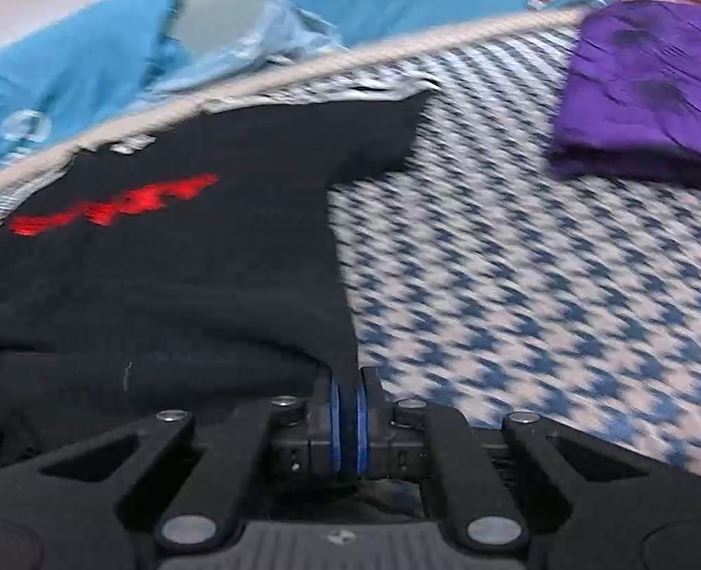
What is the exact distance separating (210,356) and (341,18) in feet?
1.57

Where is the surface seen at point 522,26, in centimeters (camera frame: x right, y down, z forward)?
(21.4, -31.5, 55.9)

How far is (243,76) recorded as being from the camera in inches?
22.80

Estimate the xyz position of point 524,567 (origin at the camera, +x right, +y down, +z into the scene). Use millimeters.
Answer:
(21, 34, 53)

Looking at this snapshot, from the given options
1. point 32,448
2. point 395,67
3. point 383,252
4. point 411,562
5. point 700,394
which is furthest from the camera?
point 395,67

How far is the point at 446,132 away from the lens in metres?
0.42

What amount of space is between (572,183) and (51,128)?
0.63 metres

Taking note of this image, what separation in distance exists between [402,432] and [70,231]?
1.412 ft

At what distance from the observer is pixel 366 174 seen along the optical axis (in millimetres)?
390

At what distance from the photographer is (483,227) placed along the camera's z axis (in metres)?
0.32

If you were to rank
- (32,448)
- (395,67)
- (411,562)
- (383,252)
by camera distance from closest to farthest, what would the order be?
(411,562) < (32,448) < (383,252) < (395,67)

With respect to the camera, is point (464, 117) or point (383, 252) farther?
point (464, 117)

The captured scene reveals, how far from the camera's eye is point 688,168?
10.78 inches

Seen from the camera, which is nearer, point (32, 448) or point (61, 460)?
point (61, 460)

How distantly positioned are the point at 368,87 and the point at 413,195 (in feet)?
0.61

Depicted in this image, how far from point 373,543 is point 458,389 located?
0.606 ft

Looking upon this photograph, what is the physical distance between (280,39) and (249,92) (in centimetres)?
7.7

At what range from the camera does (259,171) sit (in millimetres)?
426

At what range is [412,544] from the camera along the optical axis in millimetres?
57

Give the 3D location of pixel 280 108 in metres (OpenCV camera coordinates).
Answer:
(-0.069, -0.175, 0.493)

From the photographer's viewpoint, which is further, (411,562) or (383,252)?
(383,252)

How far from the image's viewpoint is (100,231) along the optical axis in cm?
41.9

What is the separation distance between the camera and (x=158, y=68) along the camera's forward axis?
578mm
